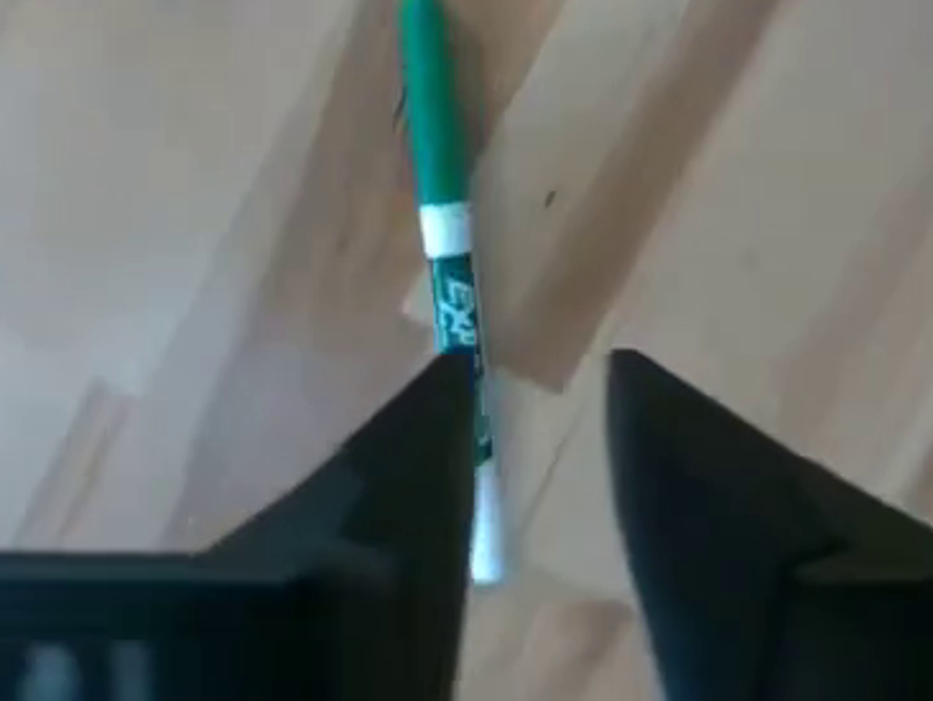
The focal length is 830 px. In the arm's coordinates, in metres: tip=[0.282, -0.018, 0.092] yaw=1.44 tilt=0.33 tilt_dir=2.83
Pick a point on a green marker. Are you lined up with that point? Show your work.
Green marker: at (434, 166)
Spot straight below the gripper: (502, 323)
Offset right in the image ≈ -0.016 m
Offset up in the image ≈ 0.035 m
Image right, in the arm's axes = (cos(yaw), sin(yaw)) = (cos(1.44), sin(1.44)) = (0.130, 0.991)
Image up, in the arm's axes = (-sin(yaw), cos(yaw)) = (-0.991, 0.130)
Move = offset right × image right + offset up × image up = -0.016 × (0.130, 0.991) + 0.035 × (-0.991, 0.130) = (-0.037, -0.011) m
New position = tip + move = (0.282, -0.018) + (-0.037, -0.011) = (0.245, -0.029) m
Length of the move = √((-0.037)² + (-0.011)²) = 0.039 m
Lined up (within 0.02 m)? 0.039 ≥ 0.02, so no
